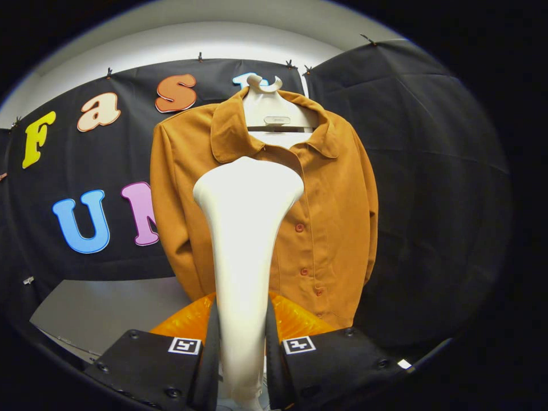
Depth-wise, which is further back, the surface at (x=131, y=312) or the surface at (x=252, y=293)?
the surface at (x=131, y=312)
Distance from camera to the surface at (x=344, y=116) minus distance to the surface at (x=323, y=263): what is it?
Around 49.9cm, I think.
How far from the camera would you say the surface at (x=135, y=253) is?
Somewhere near 61.8cm.
Camera distance of the surface at (x=216, y=166)?
Depth: 26.0cm.
what depth is the surface at (x=378, y=283) at
I'd estimate 71.4cm.
Say how far the surface at (x=131, y=312) is from the surface at (x=252, y=293).
Estimated: 34.0cm.
